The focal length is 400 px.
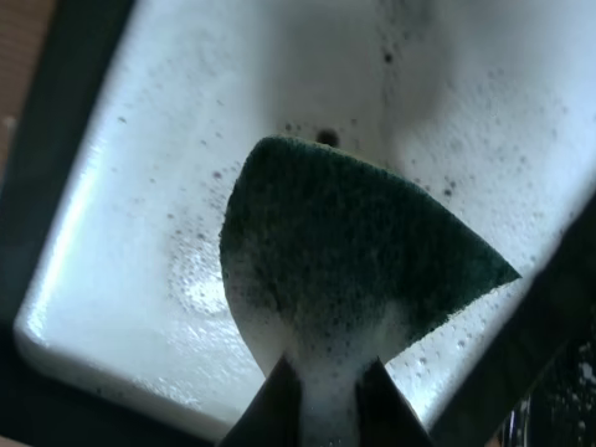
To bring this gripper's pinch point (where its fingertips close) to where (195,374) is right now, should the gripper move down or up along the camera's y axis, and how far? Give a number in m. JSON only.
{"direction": "down", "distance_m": 0.033}

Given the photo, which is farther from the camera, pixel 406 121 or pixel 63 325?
pixel 63 325

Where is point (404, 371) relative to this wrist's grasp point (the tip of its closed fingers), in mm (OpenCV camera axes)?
(42, 33, 83)

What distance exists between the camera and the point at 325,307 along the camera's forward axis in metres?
0.084

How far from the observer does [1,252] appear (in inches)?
5.94

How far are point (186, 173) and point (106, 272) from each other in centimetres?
5.5

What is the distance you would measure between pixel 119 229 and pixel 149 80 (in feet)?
0.194

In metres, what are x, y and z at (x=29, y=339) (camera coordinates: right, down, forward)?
(-0.115, 0.050, 0.180)

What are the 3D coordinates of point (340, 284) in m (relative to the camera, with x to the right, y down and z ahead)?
(0.009, 0.013, 0.085)

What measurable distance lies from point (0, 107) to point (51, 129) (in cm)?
3.4

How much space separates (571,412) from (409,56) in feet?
0.599

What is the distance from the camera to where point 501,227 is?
159 millimetres

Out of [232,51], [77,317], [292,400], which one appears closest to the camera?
[292,400]

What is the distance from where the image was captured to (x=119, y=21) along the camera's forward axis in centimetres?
14.6

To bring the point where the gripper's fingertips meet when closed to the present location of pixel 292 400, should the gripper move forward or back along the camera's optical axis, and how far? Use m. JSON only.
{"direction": "back", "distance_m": 0.026}

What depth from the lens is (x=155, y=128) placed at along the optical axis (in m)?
0.155

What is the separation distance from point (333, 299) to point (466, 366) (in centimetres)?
12.2

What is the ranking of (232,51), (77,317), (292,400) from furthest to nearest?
(77,317) > (232,51) > (292,400)

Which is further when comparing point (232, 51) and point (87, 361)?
point (87, 361)

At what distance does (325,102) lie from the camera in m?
0.150

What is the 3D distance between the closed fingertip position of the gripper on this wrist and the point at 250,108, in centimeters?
9.8

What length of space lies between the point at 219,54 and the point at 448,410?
177mm

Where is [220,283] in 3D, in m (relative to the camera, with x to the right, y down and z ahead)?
(-0.032, 0.025, 0.170)

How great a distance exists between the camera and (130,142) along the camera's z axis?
0.157m

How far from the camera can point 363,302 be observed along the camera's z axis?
84mm

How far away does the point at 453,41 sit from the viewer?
14.1 centimetres

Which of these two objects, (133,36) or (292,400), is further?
(133,36)
